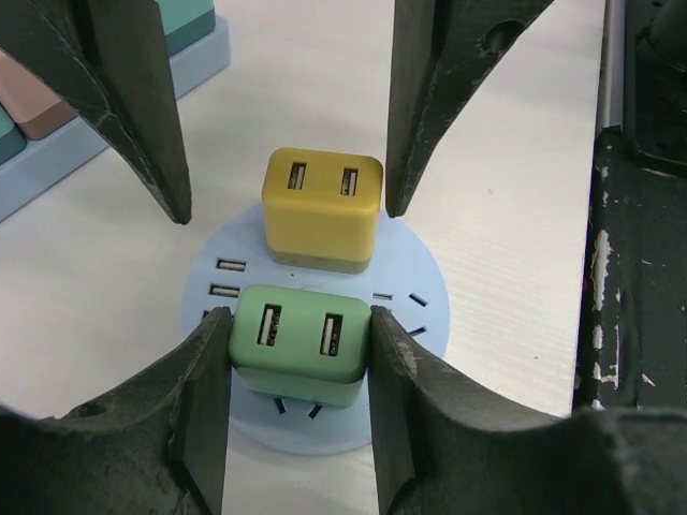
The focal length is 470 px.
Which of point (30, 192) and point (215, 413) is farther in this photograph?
point (30, 192)

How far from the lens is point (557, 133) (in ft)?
0.922

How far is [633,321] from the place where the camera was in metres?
0.223

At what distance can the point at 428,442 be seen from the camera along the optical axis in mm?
74

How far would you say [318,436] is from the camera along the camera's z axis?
0.549 feet

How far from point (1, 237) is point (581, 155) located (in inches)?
12.43

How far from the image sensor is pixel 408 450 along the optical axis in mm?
87

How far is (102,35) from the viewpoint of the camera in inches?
3.86

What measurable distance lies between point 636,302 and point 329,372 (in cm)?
17.5

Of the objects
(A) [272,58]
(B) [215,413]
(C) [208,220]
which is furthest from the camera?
(A) [272,58]

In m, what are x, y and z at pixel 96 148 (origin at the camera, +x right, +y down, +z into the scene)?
(-0.136, -0.060, 0.245)

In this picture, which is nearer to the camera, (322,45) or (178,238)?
(178,238)

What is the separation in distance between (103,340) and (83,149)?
0.353 feet

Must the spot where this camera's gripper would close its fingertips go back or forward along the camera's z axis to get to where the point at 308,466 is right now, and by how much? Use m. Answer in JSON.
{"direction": "forward", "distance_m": 0.032}

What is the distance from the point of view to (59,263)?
21.5 cm

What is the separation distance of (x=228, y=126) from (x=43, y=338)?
0.149 meters

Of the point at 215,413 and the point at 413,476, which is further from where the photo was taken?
the point at 215,413

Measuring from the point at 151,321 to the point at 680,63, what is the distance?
33.5 centimetres

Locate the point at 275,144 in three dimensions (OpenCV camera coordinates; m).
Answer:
(-0.039, -0.064, 0.262)

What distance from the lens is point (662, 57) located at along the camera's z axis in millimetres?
298

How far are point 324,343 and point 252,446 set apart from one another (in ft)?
0.266

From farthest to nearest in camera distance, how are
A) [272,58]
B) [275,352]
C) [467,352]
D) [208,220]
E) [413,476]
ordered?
[272,58]
[208,220]
[467,352]
[275,352]
[413,476]

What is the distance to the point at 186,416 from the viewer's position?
0.080 metres

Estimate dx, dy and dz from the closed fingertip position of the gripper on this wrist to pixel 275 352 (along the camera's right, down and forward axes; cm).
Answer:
(-0.6, 0.7, -2.3)

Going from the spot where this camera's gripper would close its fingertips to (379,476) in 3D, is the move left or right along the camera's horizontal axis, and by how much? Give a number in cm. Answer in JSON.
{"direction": "right", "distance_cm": 2.3}

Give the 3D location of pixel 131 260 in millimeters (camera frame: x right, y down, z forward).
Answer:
(-104, 1, 219)

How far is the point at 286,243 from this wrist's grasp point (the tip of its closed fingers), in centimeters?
3.2
